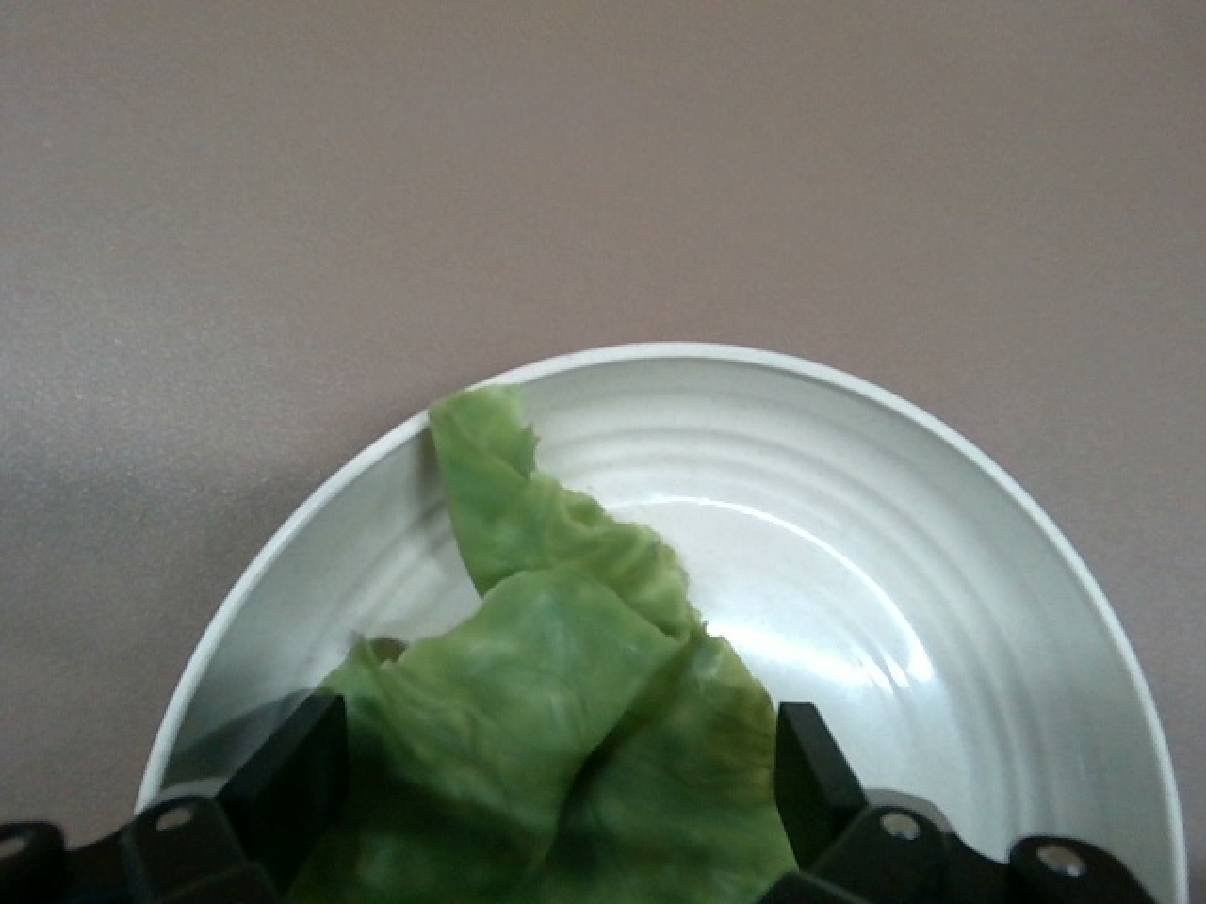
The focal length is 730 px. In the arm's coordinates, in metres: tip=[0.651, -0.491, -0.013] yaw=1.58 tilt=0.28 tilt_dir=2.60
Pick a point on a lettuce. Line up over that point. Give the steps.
Lettuce: pixel (568, 748)
Spot straight below the gripper: (563, 736)
Error right in the picture ≈ -0.001 m
Error up in the picture ≈ 0.005 m
Picture right, in the arm's axes = (cos(yaw), sin(yaw)) = (cos(1.58), sin(1.58)) = (-0.009, 1.000)
Picture up, in the arm's axes = (-sin(yaw), cos(yaw)) = (-1.000, -0.009)
Move = error right · picture right + error up · picture up = -0.001 · (-0.009, 1.000) + 0.005 · (-1.000, -0.009) = (-0.005, -0.001) m
Goal = tip + move = (0.651, -0.491) + (-0.005, -0.001) = (0.646, -0.492) m
Length of the move = √((-0.005)² + (-0.001)²) = 0.005 m
Lined up before the move (within 0.02 m)? 0.005 < 0.02, so yes
